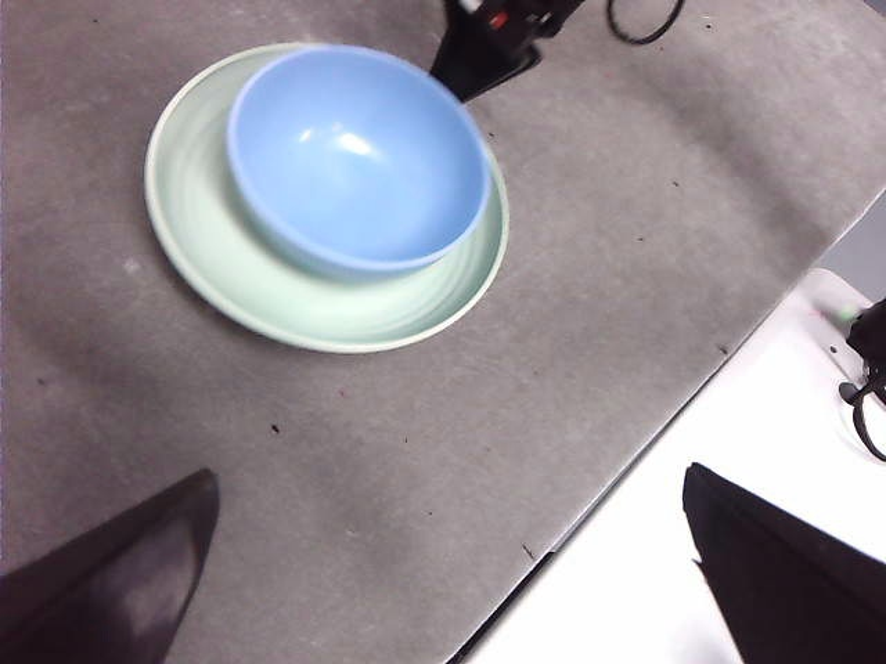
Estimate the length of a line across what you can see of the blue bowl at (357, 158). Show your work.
True size ≈ 15.5 cm
Edge pixels: (239, 189), (477, 130)
Size in the image = √((477 - 239)² + (189 - 130)²) = 245 px
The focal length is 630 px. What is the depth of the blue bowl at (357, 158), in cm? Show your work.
Distance from the camera = focal length · true size / size in the image = 630 · 15.5 / 245 = 39.9 cm
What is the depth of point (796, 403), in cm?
45.3
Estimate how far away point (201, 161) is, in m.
0.390
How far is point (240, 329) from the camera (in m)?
0.375
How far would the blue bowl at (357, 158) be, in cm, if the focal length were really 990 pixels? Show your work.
Distance from the camera = focal length · true size / size in the image = 990 · 15.5 / 245 = 62.6 cm
